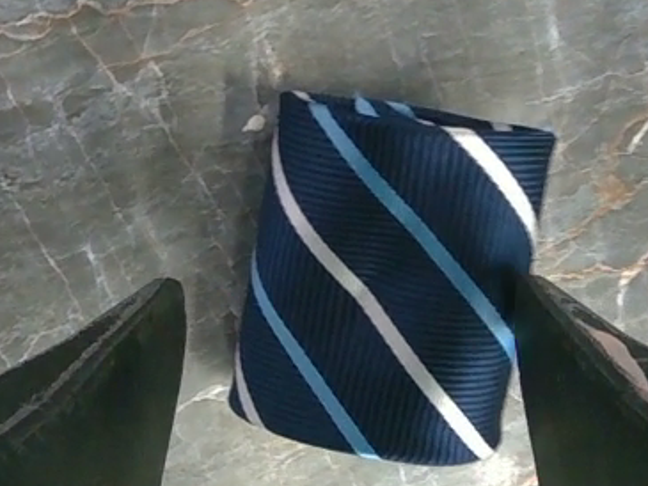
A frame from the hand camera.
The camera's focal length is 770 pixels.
Input: Depth reading at pixel (579, 0)? I need it in m. No need to be exact.
Output: 0.19
Input: Where along the depth axis is pixel (636, 210), counting from the camera? I need it in m. No need to be exact.
Output: 0.22
Input: Of pixel (618, 190) and pixel (201, 47), which is a longer way from the camera?
Output: pixel (618, 190)
